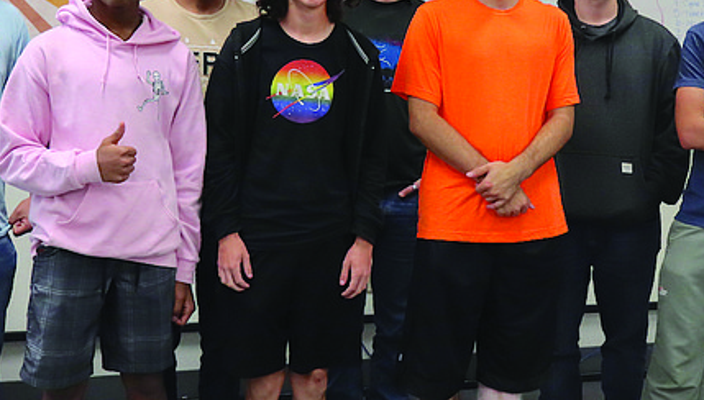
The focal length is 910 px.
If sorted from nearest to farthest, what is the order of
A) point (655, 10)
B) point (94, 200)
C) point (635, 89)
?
1. point (94, 200)
2. point (635, 89)
3. point (655, 10)

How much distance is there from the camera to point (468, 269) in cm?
237

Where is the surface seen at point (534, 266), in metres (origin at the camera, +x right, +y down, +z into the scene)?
(0.47, 0.17, 2.39)

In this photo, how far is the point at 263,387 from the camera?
2.34 m

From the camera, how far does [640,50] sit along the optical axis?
2744 millimetres

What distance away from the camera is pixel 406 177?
2.85m

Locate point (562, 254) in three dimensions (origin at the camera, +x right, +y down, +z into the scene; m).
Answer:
(0.61, 0.16, 2.68)

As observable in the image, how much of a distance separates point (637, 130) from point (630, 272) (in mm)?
430

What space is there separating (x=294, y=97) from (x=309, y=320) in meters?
0.56

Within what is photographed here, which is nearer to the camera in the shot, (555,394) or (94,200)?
(94,200)

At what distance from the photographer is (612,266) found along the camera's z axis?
2770mm

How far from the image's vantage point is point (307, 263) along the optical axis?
228 cm

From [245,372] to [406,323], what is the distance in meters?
0.46

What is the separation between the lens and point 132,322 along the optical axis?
216cm

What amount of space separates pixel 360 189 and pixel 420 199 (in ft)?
0.60

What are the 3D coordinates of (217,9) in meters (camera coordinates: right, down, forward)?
(-0.39, -0.56, 2.65)

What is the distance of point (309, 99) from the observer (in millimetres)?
2244

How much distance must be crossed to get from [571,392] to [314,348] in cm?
98

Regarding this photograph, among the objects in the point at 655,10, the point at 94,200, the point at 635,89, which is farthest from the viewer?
the point at 655,10

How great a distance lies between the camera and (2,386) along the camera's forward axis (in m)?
3.33

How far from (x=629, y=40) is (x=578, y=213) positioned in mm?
548

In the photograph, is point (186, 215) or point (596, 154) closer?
point (186, 215)

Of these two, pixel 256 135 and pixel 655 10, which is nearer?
pixel 256 135
